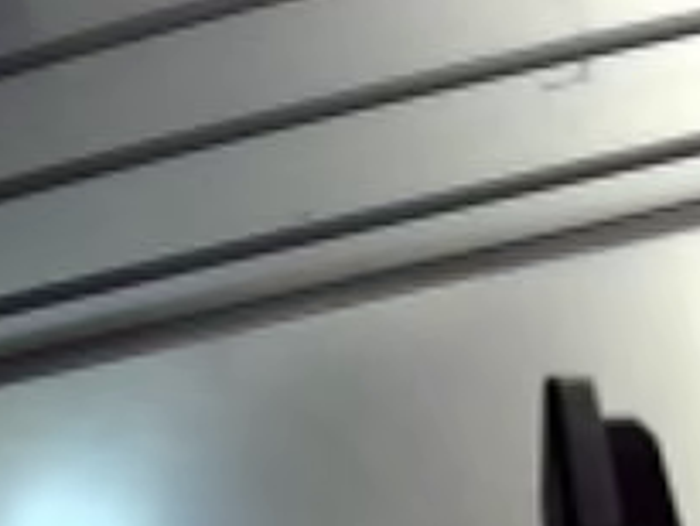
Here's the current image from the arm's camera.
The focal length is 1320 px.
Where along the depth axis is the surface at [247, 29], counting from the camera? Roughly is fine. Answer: 50cm
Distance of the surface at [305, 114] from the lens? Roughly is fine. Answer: 52cm
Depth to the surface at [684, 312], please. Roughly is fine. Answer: 53cm
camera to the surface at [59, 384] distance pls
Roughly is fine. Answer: 56cm
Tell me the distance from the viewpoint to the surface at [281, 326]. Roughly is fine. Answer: 54cm
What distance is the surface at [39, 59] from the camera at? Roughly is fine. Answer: 51cm
